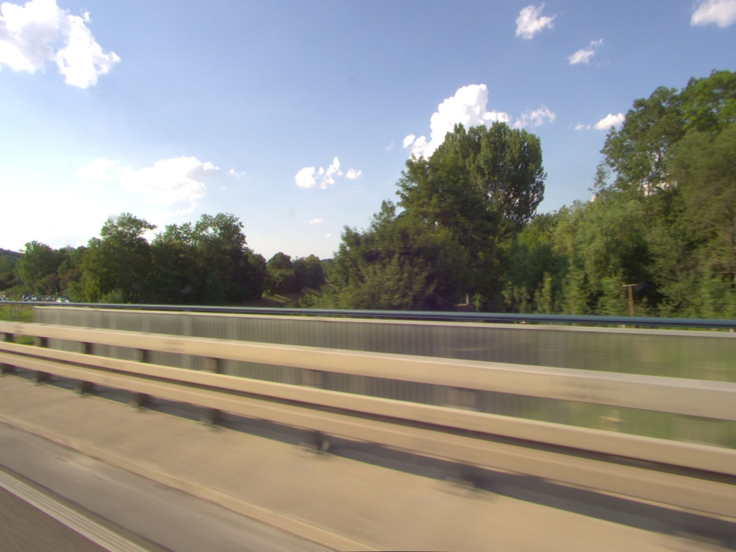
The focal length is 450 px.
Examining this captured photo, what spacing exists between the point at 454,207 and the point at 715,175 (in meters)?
19.6

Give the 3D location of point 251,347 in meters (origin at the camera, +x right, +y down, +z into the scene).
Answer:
(-1.03, 0.62, 4.09)

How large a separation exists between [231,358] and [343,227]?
920 inches

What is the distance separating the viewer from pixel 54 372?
671cm

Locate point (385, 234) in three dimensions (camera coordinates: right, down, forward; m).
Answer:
(1.07, -2.40, 27.00)

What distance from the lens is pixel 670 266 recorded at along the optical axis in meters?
39.2

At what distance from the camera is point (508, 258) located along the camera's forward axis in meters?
42.3

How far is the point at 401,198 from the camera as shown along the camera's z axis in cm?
4373

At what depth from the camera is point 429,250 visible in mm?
28247

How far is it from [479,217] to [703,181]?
17850mm

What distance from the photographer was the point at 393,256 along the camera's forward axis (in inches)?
956

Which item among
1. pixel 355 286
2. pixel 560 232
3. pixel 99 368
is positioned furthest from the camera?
pixel 560 232

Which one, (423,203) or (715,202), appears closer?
(715,202)

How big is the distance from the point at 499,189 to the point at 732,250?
32350mm

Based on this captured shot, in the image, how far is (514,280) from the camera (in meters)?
41.7

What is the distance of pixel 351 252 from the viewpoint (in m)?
26.8

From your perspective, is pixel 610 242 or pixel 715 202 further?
pixel 610 242

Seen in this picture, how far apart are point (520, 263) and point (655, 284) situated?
12096 millimetres

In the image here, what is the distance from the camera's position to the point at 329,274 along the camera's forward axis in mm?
28708

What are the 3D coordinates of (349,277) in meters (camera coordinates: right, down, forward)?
(-1.06, 0.07, 26.34)

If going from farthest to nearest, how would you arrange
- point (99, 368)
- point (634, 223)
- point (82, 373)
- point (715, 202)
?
1. point (634, 223)
2. point (715, 202)
3. point (82, 373)
4. point (99, 368)

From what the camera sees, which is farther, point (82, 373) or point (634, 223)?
point (634, 223)

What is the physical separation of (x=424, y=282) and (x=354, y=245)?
16.3 feet
